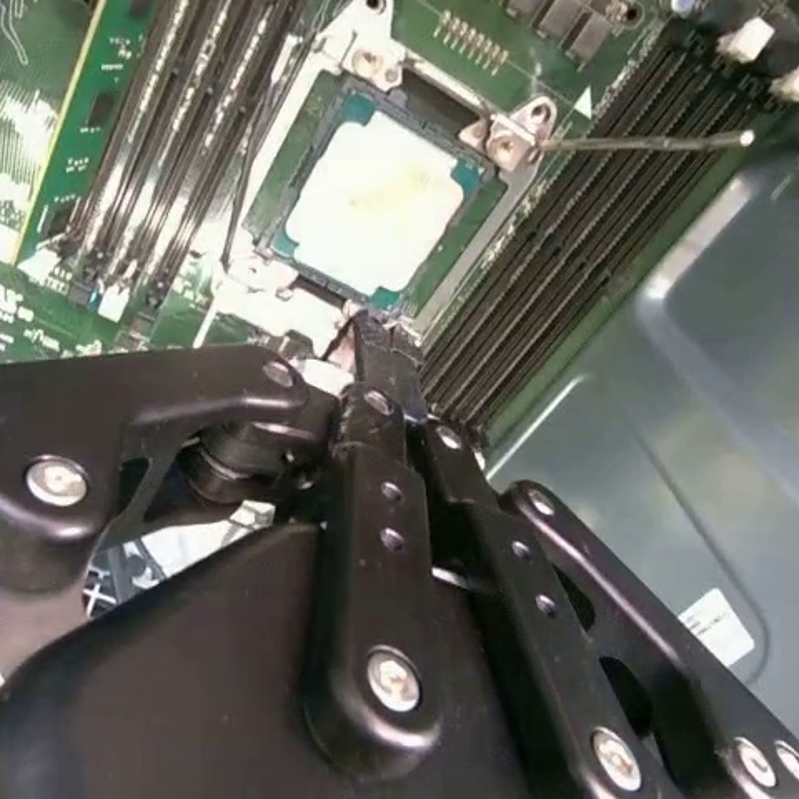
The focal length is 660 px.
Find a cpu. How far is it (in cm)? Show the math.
Pixel: (378, 198)
Edges: (331, 276), (418, 135)
Size in the image = sqrt((418 - 331)**2 + (276 - 135)**2) = 166 px
Actual size ~ 4.8 cm
Distance = focal length * actual size / size in the image = 660 * 4.8 / 166 = 19.1 cm
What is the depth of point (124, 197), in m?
0.199
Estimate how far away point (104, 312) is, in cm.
20.3
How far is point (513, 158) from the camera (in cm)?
19.0
